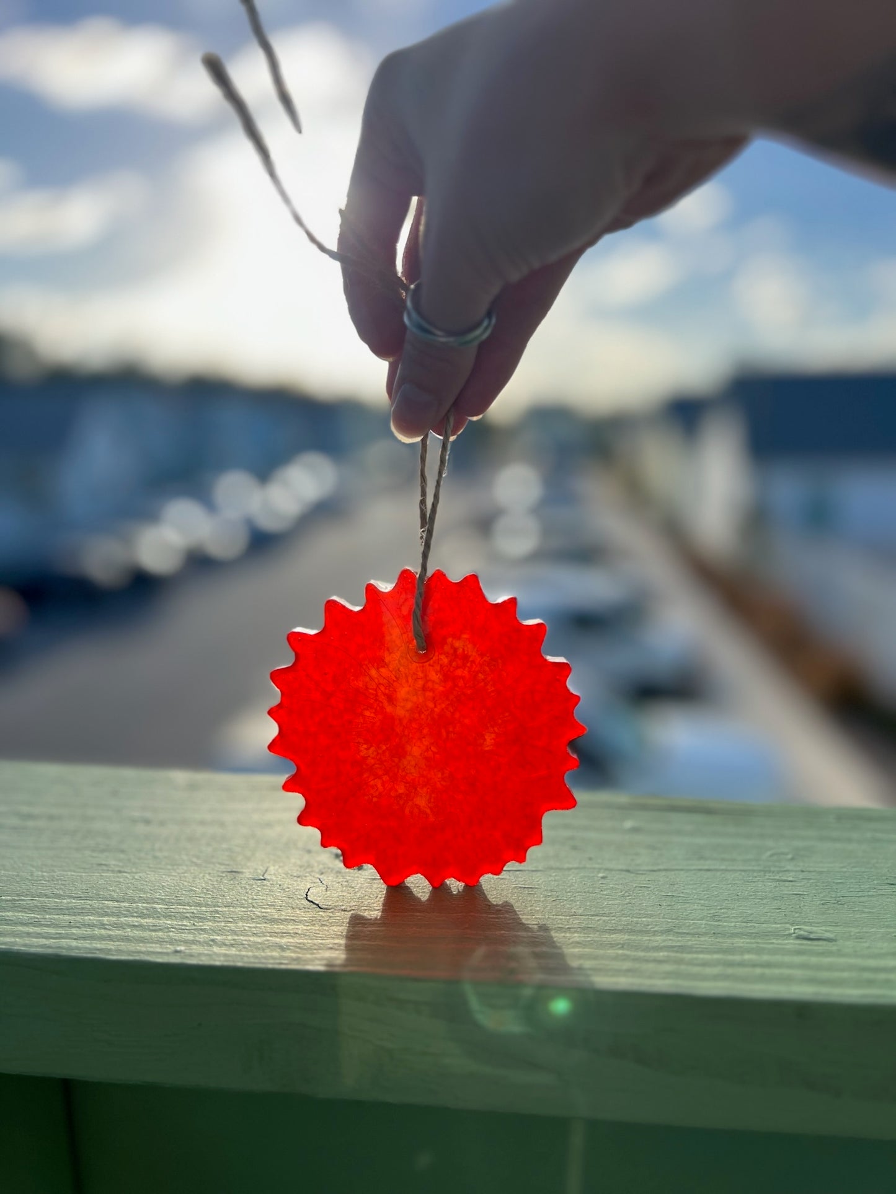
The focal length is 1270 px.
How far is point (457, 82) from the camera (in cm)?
26.7
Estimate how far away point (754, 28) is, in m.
0.239
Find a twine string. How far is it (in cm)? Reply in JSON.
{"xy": [428, 525], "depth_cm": 30.4}
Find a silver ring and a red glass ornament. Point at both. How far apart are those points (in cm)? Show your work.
Silver ring: pixel (442, 336), depth: about 28.7 cm
Red glass ornament: pixel (426, 732), depth: about 30.9 cm
Difference across the image: about 9.2 cm
Depth difference = 30.9 - 28.7 = 2.2 cm
Distance = sqrt(difference across the image^2 + depth difference^2) = sqrt(9.2^2 + 2.2^2) = 9.5 cm
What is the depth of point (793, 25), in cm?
23.8
